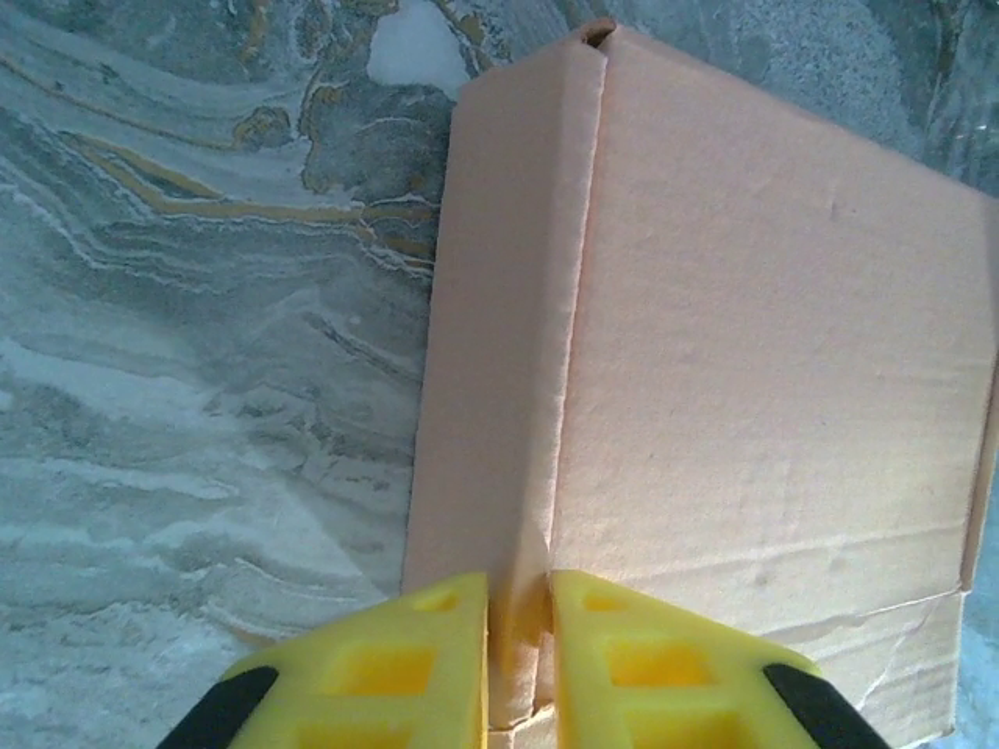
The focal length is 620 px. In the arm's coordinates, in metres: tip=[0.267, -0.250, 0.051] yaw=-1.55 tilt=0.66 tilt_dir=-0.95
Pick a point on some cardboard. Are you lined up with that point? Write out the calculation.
Cardboard: pixel (712, 344)
Spot straight below the gripper: (449, 558)
Gap right in the image ≈ 0.037 m
Gap up in the image ≈ 0.039 m
Image right, in the arm's axes = (cos(yaw), sin(yaw)) = (cos(-1.55), sin(-1.55)) = (0.021, -1.000)
Image up, in the arm's axes = (-sin(yaw), cos(yaw)) = (1.000, 0.021)
Move = gap right · image right + gap up · image up = 0.037 · (0.021, -1.000) + 0.039 · (1.000, 0.021) = (0.040, -0.036) m
New position = tip + move = (0.267, -0.250) + (0.040, -0.036) = (0.307, -0.286) m
Length of the move = √(0.040² + (-0.036)²) = 0.054 m
Lined up (within 0.02 m)? 0.054 ≥ 0.02, so no
